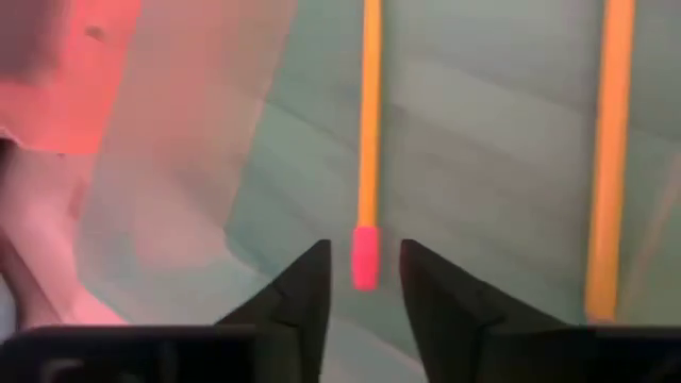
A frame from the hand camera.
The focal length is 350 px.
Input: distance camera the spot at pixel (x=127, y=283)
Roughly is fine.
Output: Roughly 22 centimetres
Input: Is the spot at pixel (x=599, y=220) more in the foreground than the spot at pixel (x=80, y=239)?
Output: Yes
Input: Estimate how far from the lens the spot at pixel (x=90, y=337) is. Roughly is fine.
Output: Roughly 3 centimetres
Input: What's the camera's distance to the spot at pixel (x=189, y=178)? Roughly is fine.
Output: Roughly 21 centimetres
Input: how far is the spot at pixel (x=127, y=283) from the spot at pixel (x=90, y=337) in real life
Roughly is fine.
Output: Roughly 23 centimetres
